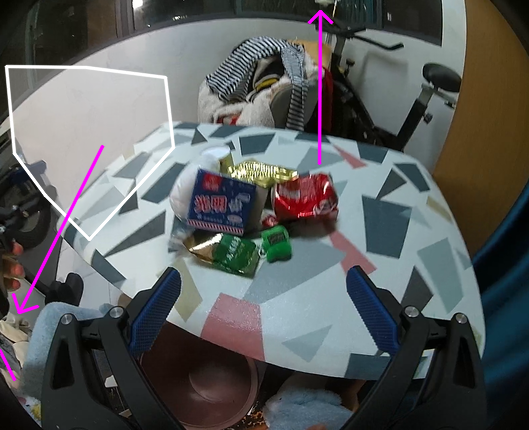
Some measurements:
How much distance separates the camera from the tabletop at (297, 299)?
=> 24.6 cm
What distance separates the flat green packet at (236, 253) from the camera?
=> 27.7 cm
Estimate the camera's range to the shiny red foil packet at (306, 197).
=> 32.0 cm
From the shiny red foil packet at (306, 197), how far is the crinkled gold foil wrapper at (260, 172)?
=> 9.2 cm
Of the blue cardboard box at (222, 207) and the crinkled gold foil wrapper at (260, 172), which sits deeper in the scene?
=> the crinkled gold foil wrapper
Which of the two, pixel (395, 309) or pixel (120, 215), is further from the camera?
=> pixel (120, 215)
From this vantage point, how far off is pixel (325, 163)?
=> 46.6 cm
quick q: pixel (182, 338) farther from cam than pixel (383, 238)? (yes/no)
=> yes
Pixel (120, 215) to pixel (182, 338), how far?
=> 33.6 cm
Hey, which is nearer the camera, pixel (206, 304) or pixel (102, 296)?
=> pixel (206, 304)
